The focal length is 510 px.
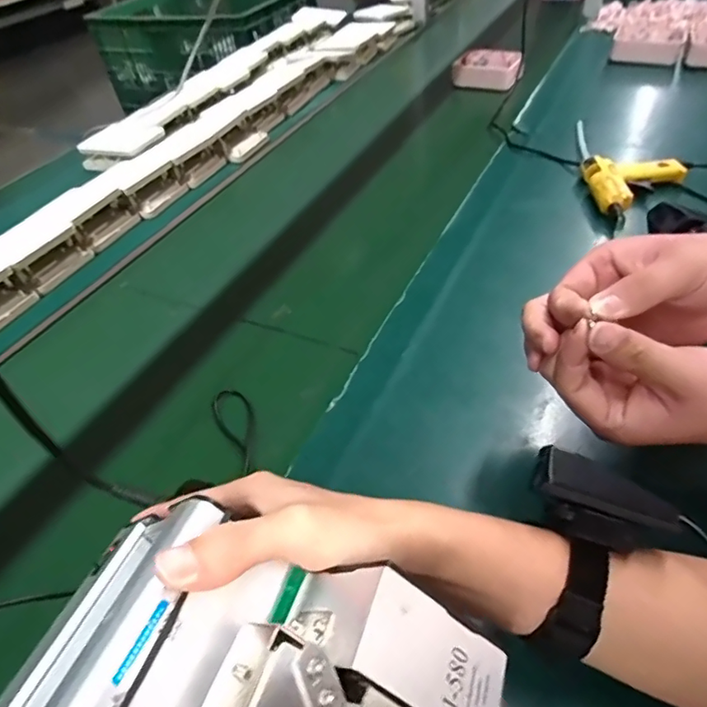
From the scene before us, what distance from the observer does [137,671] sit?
0.602 ft

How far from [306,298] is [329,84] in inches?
21.69

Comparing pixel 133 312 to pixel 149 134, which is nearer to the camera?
pixel 133 312

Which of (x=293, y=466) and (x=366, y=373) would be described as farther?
(x=366, y=373)

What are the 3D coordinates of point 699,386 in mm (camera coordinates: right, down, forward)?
(206, 19, 300)

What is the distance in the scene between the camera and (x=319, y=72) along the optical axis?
3.683 ft

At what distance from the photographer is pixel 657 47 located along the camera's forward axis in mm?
1009

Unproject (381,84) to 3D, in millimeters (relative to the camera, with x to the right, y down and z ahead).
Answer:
(69, -668, 1255)

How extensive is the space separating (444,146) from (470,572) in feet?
3.668

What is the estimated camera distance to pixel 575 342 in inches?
11.99

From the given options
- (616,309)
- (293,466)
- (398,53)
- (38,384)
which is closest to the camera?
(616,309)

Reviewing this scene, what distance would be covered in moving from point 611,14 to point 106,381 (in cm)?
139.2

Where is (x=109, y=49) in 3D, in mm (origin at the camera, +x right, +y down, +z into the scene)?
(-815, -1013, 1687)

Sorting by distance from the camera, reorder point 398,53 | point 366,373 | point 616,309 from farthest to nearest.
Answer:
point 398,53
point 366,373
point 616,309

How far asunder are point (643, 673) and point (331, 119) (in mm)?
1098

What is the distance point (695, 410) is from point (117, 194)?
76.8 centimetres

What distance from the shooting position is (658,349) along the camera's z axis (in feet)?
0.979

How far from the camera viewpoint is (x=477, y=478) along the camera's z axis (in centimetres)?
42.4

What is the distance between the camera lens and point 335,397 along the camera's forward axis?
0.495 metres

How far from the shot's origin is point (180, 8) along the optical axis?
2079 mm

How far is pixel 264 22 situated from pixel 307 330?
0.951 m

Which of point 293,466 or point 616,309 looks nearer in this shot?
point 616,309

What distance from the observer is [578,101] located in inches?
37.43
